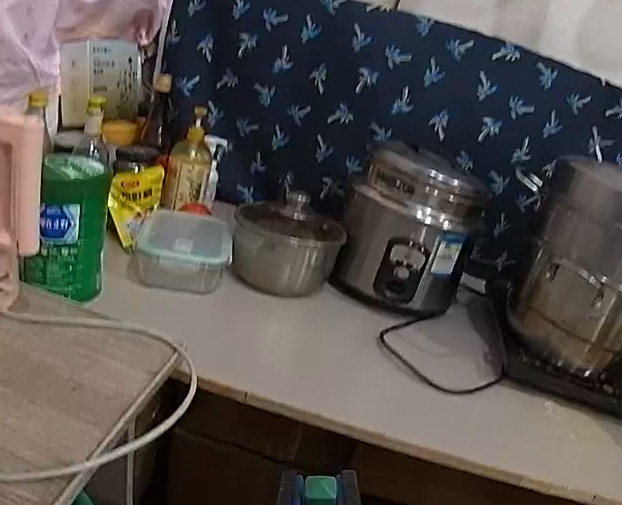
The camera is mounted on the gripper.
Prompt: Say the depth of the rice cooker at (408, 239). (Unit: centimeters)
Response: 83.5

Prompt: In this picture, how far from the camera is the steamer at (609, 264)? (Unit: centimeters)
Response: 69.5

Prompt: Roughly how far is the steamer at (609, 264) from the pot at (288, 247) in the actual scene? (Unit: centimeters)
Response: 49.2

